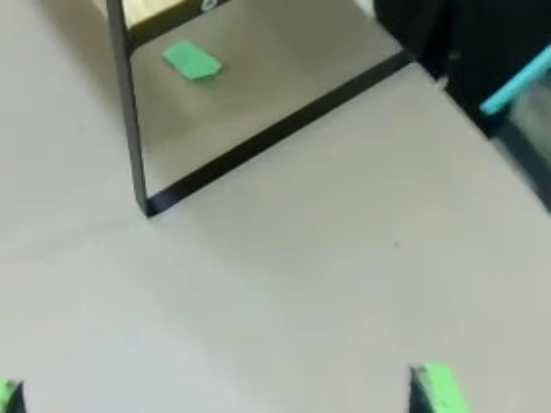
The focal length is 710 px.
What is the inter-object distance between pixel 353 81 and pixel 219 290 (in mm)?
159

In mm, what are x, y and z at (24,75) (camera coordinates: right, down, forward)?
(-159, -84, 426)

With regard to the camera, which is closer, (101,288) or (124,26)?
(124,26)

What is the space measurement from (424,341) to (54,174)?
232mm

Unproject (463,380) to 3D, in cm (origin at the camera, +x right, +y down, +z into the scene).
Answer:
(10.5, 9.6, 37.6)

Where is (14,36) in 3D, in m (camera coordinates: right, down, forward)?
(-0.172, -0.113, 0.439)

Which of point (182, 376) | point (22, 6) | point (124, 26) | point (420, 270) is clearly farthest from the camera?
point (22, 6)

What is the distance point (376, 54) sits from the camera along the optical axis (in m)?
0.456

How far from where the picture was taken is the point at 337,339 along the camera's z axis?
378 millimetres

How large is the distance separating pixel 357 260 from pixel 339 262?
1.0cm

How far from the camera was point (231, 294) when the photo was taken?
38.3cm

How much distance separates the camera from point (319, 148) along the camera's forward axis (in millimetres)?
424

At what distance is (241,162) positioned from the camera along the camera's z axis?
412 millimetres

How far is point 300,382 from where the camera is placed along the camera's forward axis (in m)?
0.367

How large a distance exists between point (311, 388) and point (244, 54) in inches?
8.37

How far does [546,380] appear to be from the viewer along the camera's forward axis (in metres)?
0.380

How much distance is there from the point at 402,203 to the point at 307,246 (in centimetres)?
6.4

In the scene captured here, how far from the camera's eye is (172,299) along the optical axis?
37.8 cm

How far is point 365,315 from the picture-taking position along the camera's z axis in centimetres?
38.5

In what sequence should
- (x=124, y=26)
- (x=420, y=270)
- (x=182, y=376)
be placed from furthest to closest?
(x=420, y=270), (x=182, y=376), (x=124, y=26)

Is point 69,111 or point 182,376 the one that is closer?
point 182,376

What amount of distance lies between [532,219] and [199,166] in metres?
0.206

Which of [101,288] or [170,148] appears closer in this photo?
[101,288]
